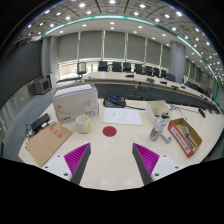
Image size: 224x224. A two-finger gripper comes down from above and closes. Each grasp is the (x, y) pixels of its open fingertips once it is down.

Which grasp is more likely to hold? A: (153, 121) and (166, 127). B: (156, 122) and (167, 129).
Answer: A

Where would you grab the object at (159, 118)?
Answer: [[154, 120], [165, 127]]

